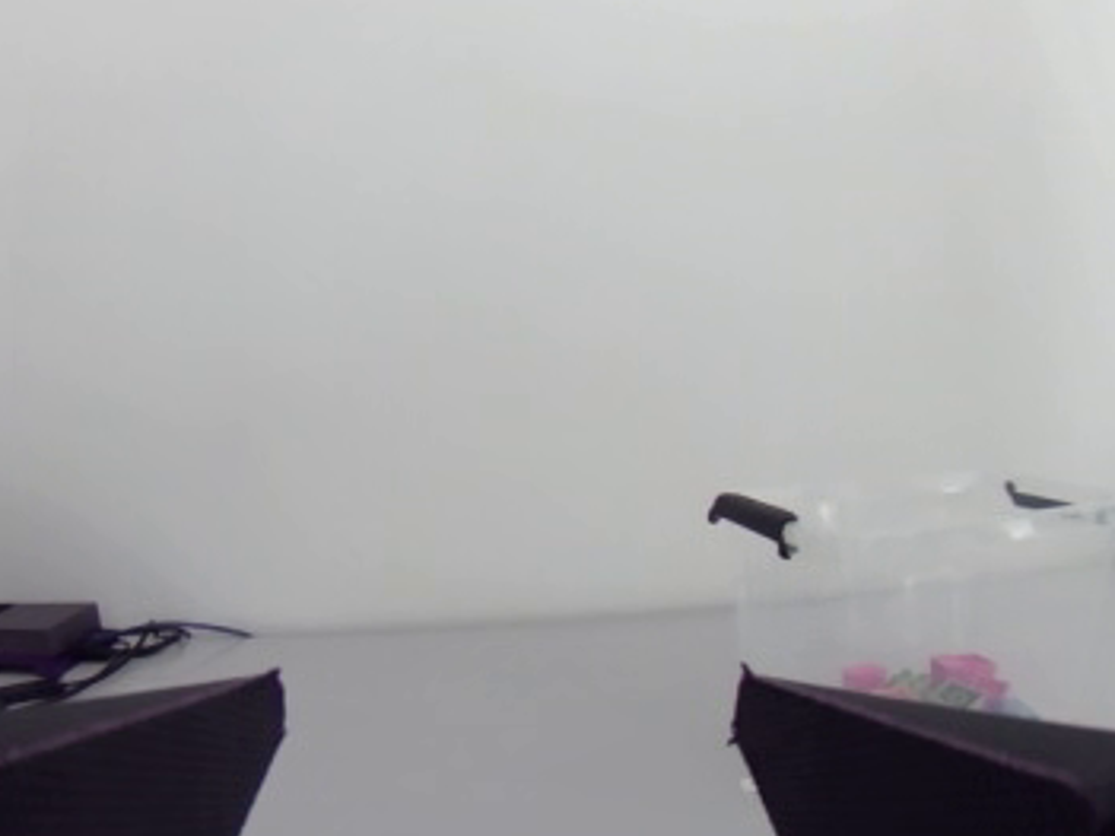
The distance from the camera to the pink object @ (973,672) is 36 cm.
